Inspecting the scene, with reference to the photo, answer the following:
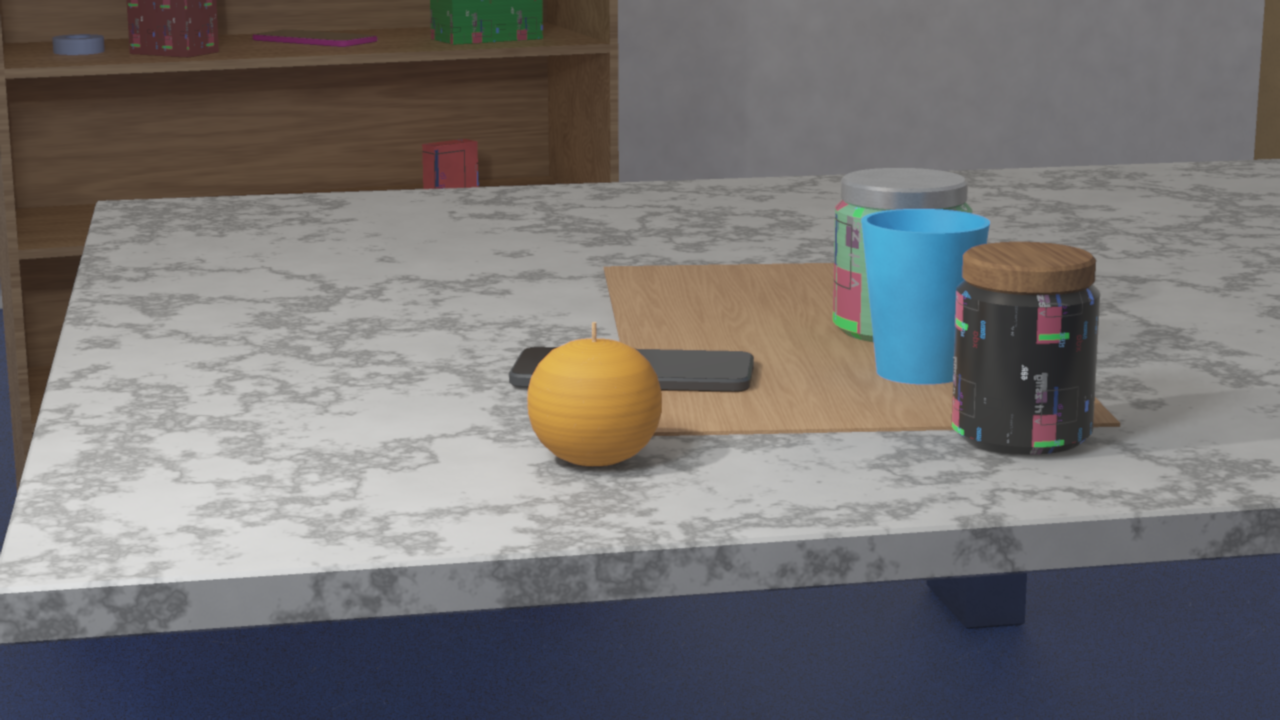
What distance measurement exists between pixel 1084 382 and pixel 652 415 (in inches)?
9.09

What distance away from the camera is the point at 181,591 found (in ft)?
3.250

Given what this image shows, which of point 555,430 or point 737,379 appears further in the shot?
point 737,379

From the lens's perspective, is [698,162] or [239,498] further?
[698,162]

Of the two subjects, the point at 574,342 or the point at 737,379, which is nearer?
the point at 574,342

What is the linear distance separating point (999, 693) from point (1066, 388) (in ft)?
4.618

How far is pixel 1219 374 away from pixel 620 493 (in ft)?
1.404

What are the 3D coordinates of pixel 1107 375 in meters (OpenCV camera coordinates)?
(0.284, 0.009, 1.323)

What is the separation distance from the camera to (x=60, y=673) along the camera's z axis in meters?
2.556

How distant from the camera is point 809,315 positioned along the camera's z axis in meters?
1.465

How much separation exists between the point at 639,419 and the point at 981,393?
185mm

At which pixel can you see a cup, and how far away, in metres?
[917, 288], 1.274 metres

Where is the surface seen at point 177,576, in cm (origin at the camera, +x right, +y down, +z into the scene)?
(-21.0, 9.8, 99.0)

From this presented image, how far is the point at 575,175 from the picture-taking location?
10.023 feet

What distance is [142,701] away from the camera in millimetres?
2477

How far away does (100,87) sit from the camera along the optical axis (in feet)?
9.641

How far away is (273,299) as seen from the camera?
5.002 ft

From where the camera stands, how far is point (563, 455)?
1134mm
